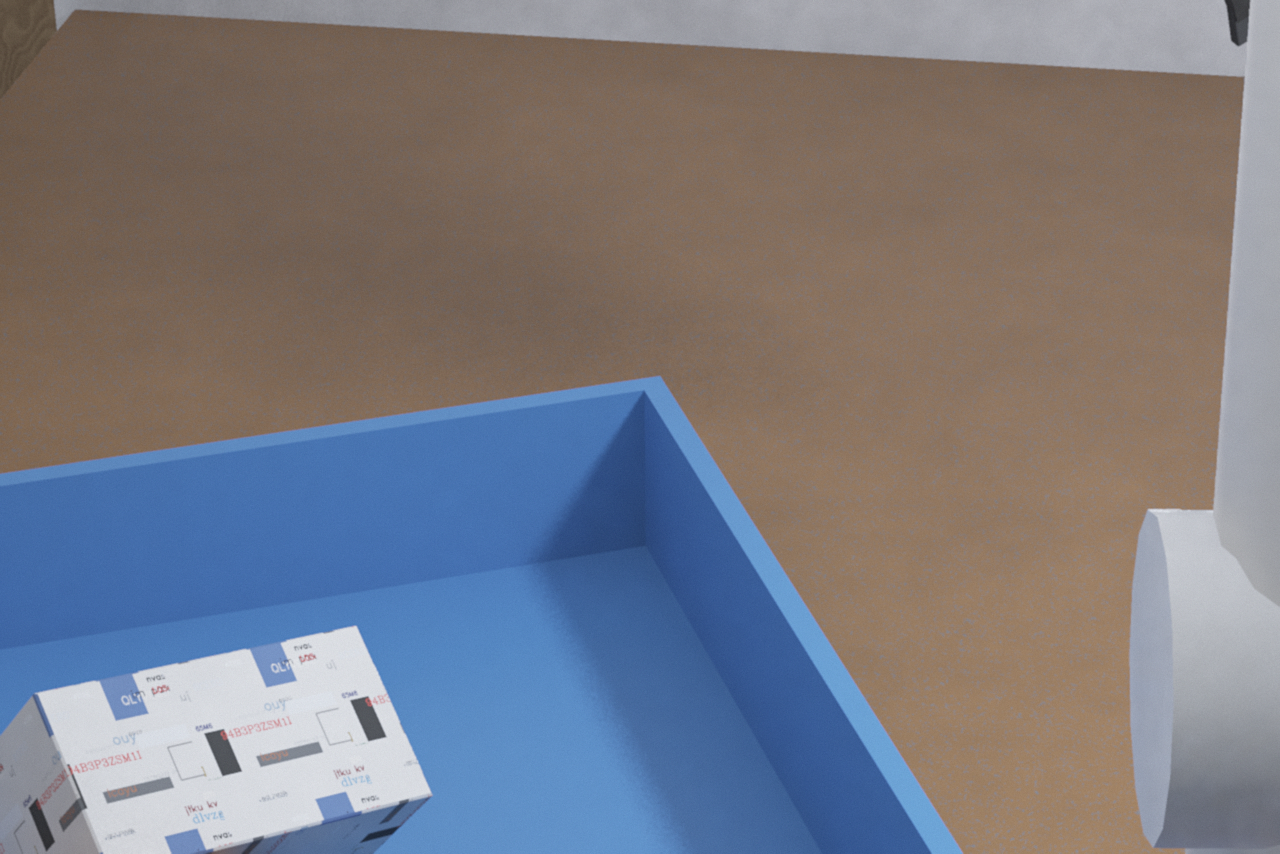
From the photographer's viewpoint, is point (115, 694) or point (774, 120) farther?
point (774, 120)

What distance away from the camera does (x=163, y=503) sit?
4.205 feet

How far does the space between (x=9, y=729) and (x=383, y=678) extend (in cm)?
23.9

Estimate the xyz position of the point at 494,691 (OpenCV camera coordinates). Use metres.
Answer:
(-0.055, 0.100, 1.264)

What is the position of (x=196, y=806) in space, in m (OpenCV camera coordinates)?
(-0.139, 0.119, 1.047)

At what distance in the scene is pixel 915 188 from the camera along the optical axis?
5.430 ft

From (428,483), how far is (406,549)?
0.099 ft

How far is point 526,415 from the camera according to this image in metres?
1.310

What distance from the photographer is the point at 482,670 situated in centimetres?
127.6

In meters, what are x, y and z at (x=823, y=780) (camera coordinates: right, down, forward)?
(0.064, 0.123, 1.158)

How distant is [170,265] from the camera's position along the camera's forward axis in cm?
158.7

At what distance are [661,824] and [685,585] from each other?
13.9 cm

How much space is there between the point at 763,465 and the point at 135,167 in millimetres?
433

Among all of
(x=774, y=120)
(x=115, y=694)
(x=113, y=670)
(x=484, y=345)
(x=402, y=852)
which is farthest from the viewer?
(x=774, y=120)

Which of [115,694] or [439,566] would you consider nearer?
[115,694]

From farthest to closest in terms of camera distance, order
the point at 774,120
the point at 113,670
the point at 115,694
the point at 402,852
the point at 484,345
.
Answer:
the point at 774,120
the point at 484,345
the point at 113,670
the point at 402,852
the point at 115,694

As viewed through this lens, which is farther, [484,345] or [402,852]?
[484,345]

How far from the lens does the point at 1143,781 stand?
3.198 feet

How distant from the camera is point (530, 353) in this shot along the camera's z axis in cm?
150.7

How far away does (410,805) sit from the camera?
1.095m

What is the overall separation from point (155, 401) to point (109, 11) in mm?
460

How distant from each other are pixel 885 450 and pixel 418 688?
0.264m

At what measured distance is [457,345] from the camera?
1.514 m
